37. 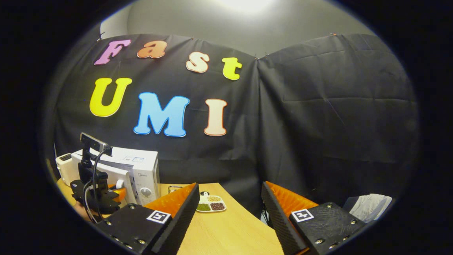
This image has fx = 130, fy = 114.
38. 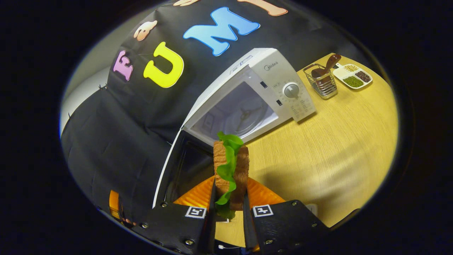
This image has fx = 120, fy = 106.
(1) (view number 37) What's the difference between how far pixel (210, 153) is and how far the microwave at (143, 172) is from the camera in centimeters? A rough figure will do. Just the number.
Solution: 51
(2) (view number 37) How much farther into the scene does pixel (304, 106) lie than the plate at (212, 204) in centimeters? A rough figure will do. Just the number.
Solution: 23
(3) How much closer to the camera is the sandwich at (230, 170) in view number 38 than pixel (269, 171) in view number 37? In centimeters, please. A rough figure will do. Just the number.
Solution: 76
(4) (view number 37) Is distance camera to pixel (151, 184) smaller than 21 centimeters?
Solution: nope
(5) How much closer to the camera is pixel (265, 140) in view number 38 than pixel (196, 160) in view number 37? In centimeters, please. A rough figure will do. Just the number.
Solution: 43
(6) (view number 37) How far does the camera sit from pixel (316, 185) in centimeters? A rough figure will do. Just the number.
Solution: 61
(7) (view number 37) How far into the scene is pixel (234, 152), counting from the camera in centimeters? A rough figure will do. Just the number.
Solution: 94
